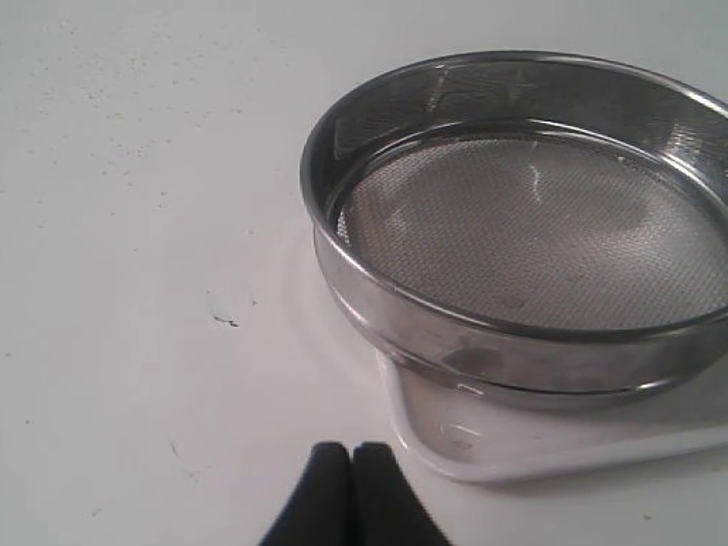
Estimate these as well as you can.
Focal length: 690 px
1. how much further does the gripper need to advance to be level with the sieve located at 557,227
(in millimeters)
237 millimeters
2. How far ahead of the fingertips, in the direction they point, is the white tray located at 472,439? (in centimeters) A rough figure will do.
13 centimeters
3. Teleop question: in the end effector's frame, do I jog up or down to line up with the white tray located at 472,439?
Down
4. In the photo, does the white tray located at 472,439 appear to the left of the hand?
Nope
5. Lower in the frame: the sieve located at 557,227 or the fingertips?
The fingertips
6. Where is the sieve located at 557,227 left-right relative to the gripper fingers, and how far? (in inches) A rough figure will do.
4 inches to the right
